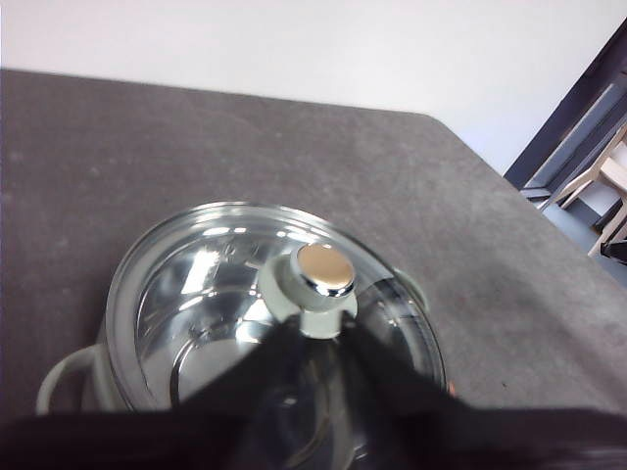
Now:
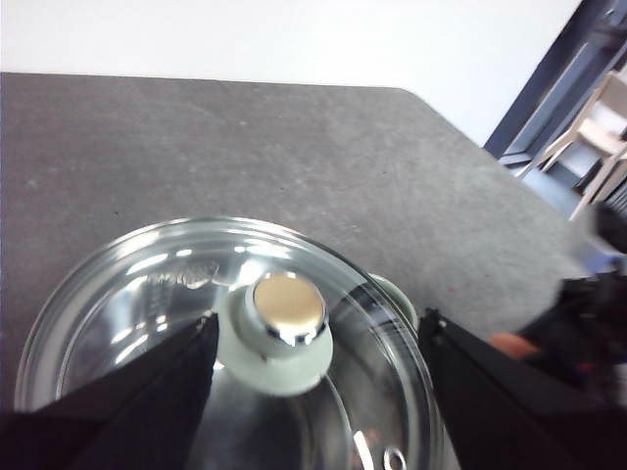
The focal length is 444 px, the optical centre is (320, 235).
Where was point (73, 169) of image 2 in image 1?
[130, 162]
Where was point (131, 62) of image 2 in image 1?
[183, 74]
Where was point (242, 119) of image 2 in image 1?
[278, 131]
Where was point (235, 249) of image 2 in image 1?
[277, 233]
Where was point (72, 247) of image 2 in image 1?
[128, 226]
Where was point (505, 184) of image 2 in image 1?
[520, 210]
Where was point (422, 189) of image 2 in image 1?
[440, 207]
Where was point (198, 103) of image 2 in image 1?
[239, 114]
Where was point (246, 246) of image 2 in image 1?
[286, 232]
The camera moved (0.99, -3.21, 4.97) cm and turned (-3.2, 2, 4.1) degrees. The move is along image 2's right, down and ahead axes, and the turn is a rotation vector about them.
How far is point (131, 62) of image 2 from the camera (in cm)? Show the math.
In image 1: (183, 74)
Lens distortion: small
With the camera's turn undone = (183, 74) rotated by (3.2, -2, -4.1) degrees = (150, 54)
Shift in x = 150 - 131 = 19 px
Pixels from centre = 150 - 320 = -170 px
Depth = (focal length * move right - pixels from centre * move ahead) / shift = (444 * 0.99 - (-170) * 4.97) / 19 = (439.56 - (-844.9)) / 19 = 1284.46 / 19 = 67.6 cm
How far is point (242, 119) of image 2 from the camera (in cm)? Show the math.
In image 1: (278, 131)
Lens distortion: small
With the camera's turn undone = (278, 131) rotated by (3.2, -2, -4.1) degrees = (253, 108)
Shift in x = 253 - 242 = 11 px
Pixels from centre = 253 - 320 = -67 px
Depth = (focal length * move right - pixels from centre * move ahead) / shift = (444 * 0.99 - (-67) * 4.97) / 11 = (439.56 - (-332.99)) / 11 = 772.55 / 11 = 70.2 cm
